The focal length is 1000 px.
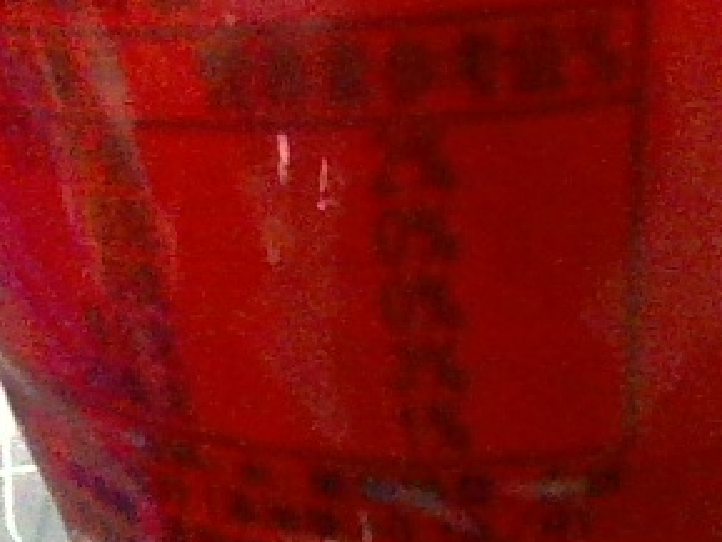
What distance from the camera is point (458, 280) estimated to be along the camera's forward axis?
0.052m

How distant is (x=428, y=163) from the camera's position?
5.0 centimetres

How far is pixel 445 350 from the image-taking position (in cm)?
5.3

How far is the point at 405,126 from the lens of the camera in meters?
0.050

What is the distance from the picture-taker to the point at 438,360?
0.175 feet

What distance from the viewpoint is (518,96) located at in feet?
0.164

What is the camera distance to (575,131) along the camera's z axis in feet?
0.167

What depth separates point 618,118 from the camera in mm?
52

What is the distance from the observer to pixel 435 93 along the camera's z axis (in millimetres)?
50
